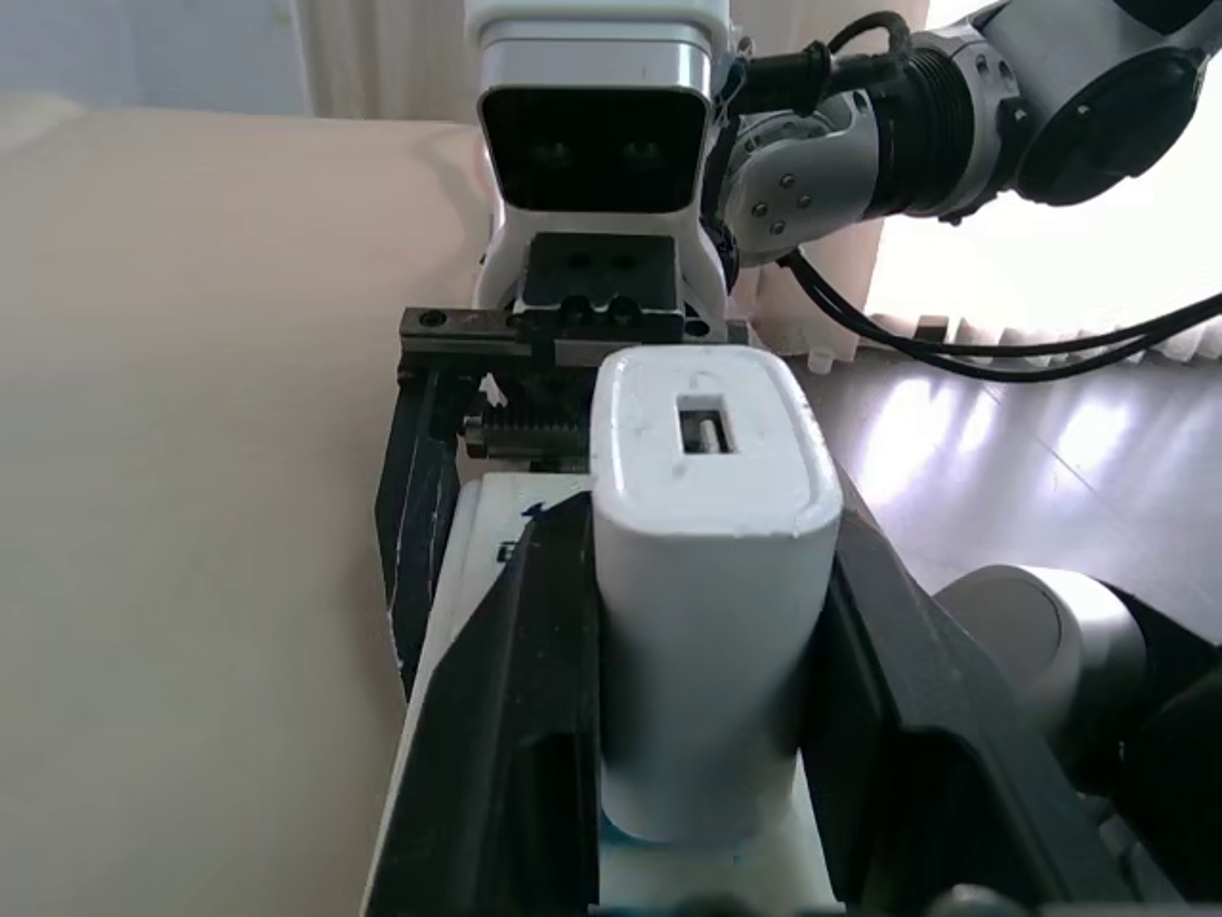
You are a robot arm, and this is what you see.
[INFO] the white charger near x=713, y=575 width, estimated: 2.0 cm.
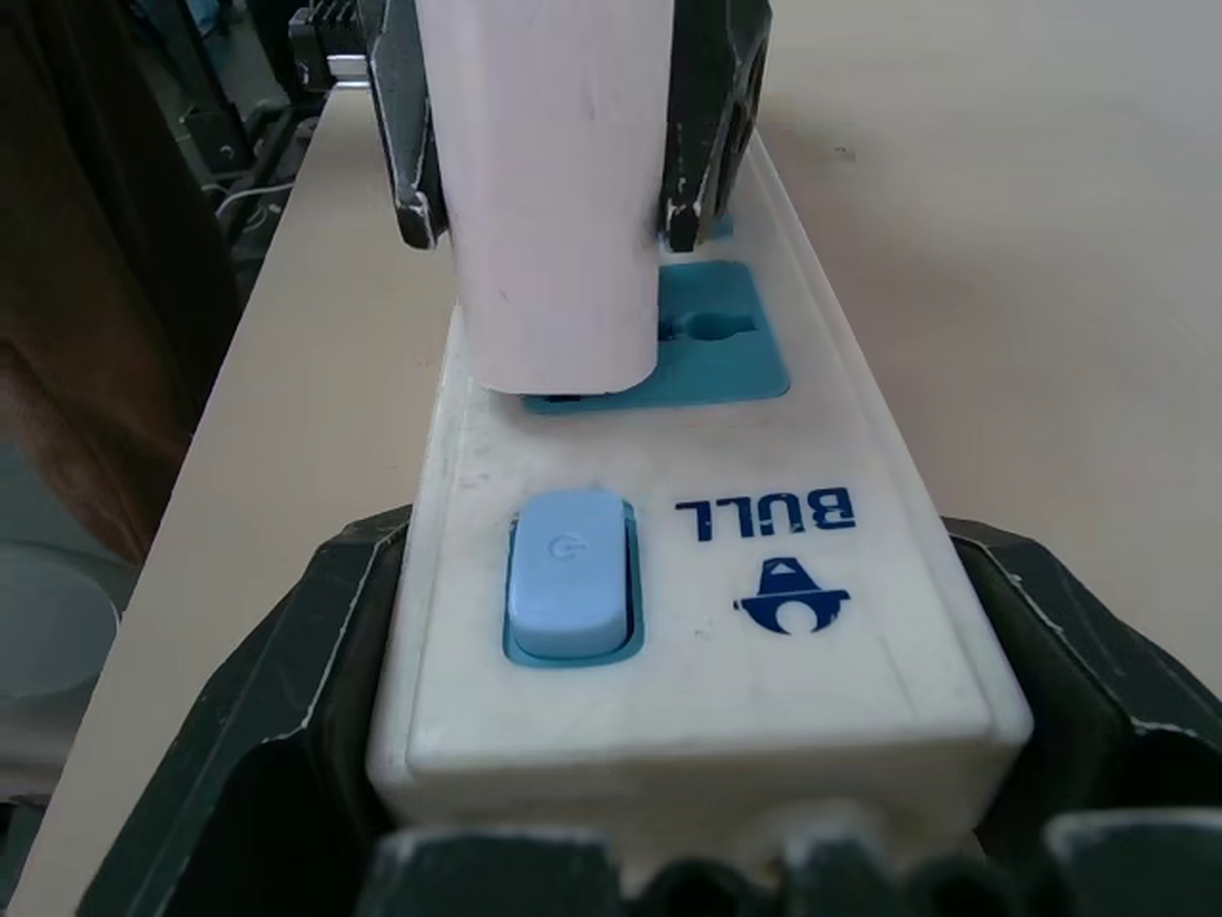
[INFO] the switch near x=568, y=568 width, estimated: 1.1 cm.
